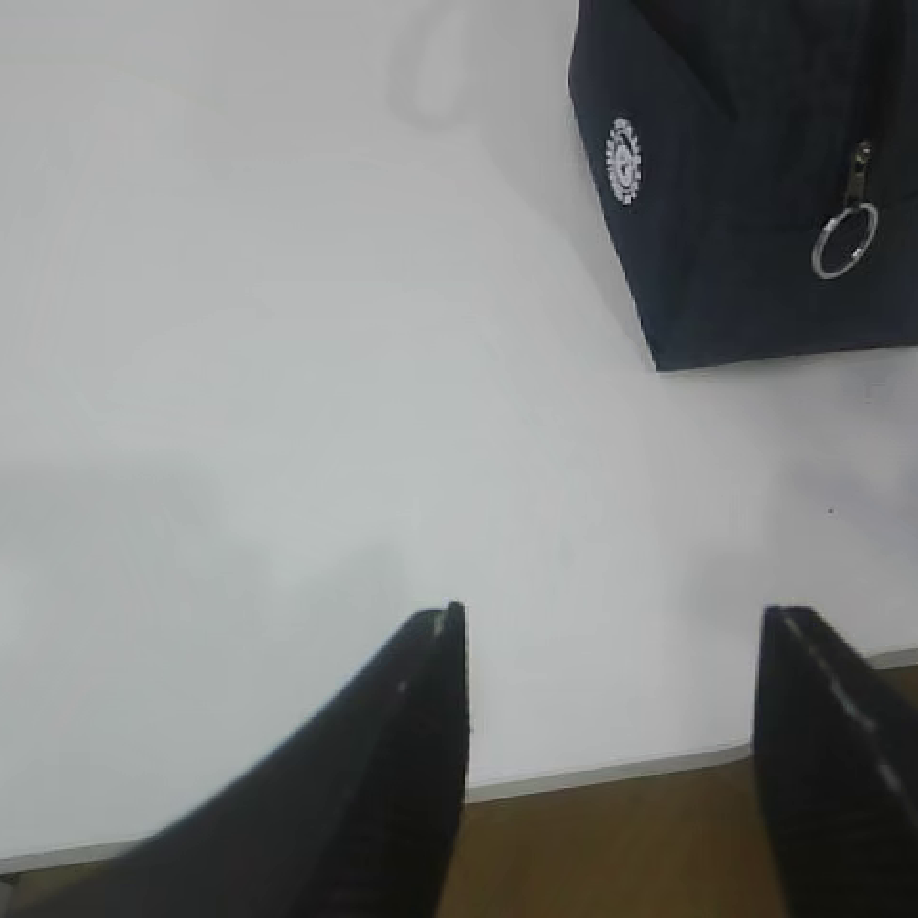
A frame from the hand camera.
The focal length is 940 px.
<question>Report fingertip-to-bag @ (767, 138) range.
Options: 9 centimeters | 23 centimeters | 14 centimeters</question>
<answer>23 centimeters</answer>
